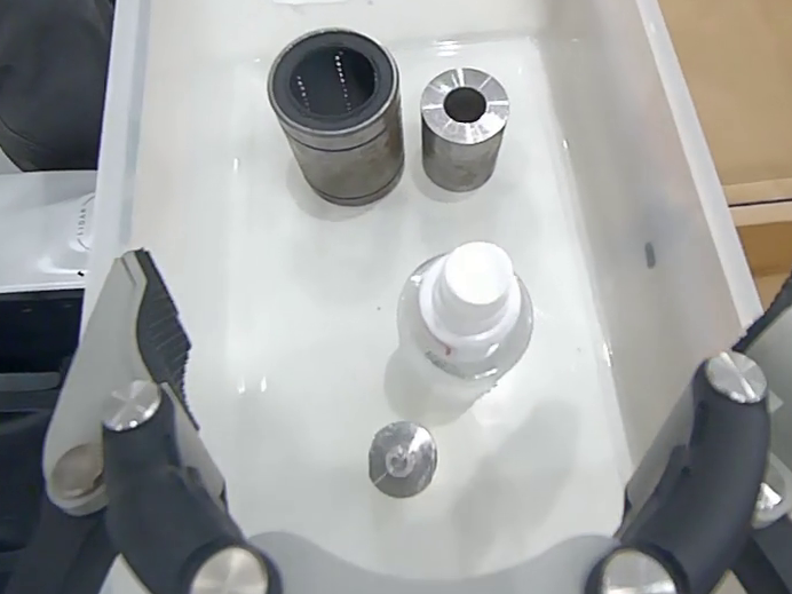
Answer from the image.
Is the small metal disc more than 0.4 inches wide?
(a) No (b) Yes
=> (b) Yes
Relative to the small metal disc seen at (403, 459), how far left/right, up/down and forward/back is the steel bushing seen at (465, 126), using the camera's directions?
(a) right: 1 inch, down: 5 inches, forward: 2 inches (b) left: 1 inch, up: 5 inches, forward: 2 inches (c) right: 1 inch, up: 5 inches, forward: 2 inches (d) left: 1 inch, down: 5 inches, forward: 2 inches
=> (c) right: 1 inch, up: 5 inches, forward: 2 inches
